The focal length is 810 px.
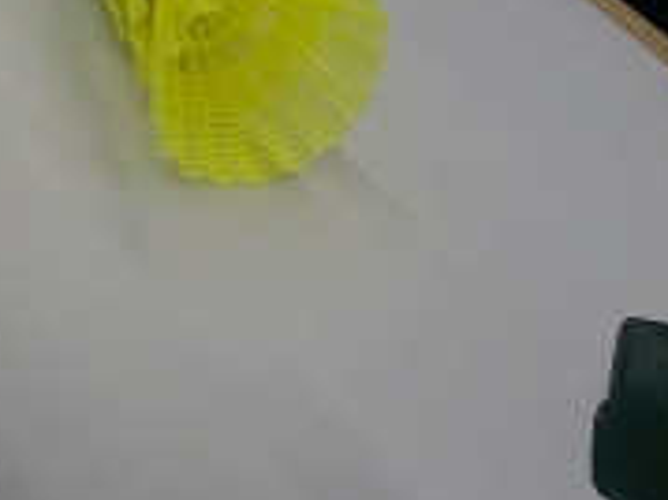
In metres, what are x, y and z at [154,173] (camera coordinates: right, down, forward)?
(-0.048, -0.020, 0.212)

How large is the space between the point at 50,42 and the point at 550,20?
0.245 m

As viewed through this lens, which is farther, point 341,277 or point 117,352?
point 341,277

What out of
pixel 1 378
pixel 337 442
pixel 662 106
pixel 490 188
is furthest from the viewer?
pixel 662 106

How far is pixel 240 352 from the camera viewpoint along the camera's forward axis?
184mm

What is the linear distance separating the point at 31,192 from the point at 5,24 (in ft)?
0.222

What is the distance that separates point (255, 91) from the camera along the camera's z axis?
0.235 m

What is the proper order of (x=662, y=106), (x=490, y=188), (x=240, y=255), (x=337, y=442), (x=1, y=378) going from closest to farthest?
(x=1, y=378) < (x=337, y=442) < (x=240, y=255) < (x=490, y=188) < (x=662, y=106)

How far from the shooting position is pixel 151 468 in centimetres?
15.4

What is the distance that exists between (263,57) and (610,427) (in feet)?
0.539

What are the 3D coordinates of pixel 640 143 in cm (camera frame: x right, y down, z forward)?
(11.9, -4.1, 34.5)

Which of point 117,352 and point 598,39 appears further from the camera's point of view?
point 598,39

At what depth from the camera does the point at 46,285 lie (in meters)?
0.172

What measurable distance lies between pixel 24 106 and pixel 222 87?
5.6 centimetres

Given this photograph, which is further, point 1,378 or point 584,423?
point 584,423

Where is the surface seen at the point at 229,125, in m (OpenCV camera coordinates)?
(-0.030, -0.035, 0.230)

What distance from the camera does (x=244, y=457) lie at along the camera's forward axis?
0.165 metres

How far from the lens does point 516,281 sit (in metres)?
0.247

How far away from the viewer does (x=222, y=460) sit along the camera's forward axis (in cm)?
16.2

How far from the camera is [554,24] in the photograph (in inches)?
15.44

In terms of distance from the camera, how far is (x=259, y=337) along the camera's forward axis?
18.9 centimetres

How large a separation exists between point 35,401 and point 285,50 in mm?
126

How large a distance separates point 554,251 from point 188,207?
0.397 ft
